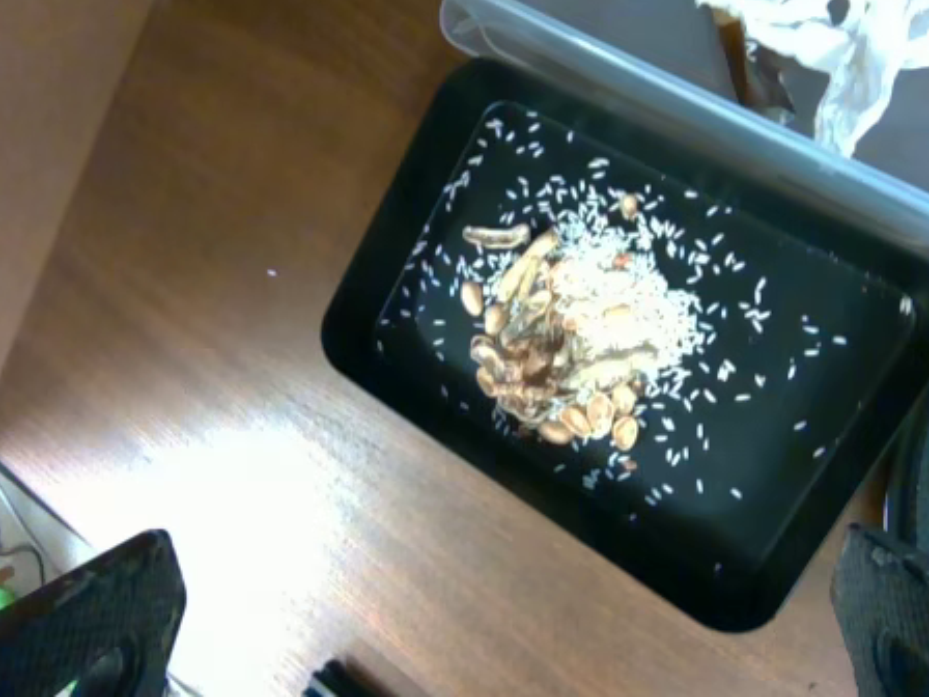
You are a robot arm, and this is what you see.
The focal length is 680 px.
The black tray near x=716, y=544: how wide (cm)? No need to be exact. It measures about 20cm.
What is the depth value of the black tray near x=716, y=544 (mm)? About 341mm from the camera.
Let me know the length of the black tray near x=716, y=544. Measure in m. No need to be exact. About 0.28m.
